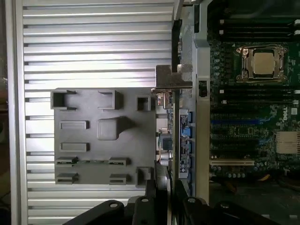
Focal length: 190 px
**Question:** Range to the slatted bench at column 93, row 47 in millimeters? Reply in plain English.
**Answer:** The depth is 400 mm.

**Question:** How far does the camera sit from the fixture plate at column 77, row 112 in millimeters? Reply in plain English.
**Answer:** Close to 392 mm.

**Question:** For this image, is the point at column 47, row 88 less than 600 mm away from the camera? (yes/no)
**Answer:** yes

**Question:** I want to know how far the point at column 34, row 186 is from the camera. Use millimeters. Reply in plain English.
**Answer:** Approximately 408 mm.

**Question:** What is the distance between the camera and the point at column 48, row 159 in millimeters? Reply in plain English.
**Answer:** Maybe 405 mm.

